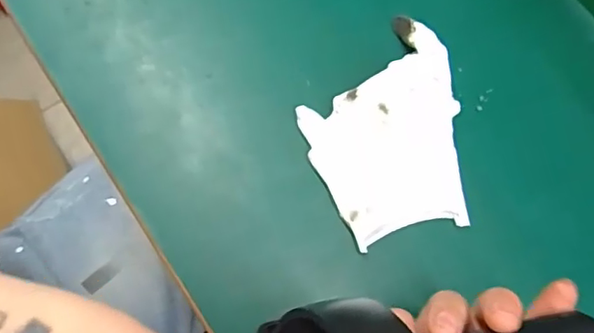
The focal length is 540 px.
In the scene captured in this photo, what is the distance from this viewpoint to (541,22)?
0.395 meters

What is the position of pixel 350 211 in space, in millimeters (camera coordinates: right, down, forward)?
(34, 28, 344)

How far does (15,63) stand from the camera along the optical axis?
117.7 cm

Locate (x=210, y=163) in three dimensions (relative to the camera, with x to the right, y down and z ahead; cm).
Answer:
(-5.8, -0.2, 36.7)

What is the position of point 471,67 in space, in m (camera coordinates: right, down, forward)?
(0.124, -0.071, 0.385)

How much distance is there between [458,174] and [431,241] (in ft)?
0.157

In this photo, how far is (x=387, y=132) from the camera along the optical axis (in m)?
0.354

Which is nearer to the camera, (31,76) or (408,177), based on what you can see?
(408,177)

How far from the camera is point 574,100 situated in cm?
38.1

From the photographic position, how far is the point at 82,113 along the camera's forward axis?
372mm

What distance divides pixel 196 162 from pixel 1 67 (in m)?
1.004

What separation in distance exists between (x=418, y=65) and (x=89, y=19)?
238 mm

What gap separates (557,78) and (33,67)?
1103 mm

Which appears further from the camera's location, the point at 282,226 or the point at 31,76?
the point at 31,76

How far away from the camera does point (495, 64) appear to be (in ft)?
1.266

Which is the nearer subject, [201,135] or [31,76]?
[201,135]

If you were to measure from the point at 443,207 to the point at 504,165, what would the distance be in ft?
0.184

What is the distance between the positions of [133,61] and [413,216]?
0.223 metres

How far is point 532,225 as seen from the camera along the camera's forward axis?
0.354 meters

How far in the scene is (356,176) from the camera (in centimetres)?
35.2

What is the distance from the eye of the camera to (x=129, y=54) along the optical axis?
0.390m
